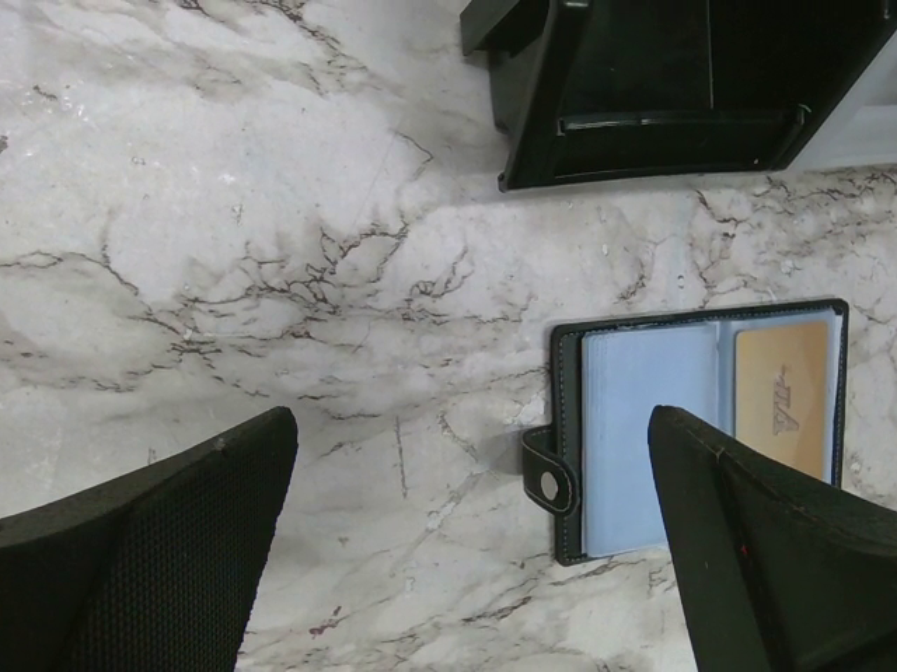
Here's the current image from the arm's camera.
[request] i'm wondering: would 4 cm forward take the fingertips past the gold credit card?
[reply] No
[request] Express, in the camera's frame, the shift needed to bring the card holder located at (638, 363) to the location of the gold credit card located at (782, 353): left/right, up/down, forward/back.
[reply] 7.1 cm right, then 0.4 cm up, then 2.4 cm forward
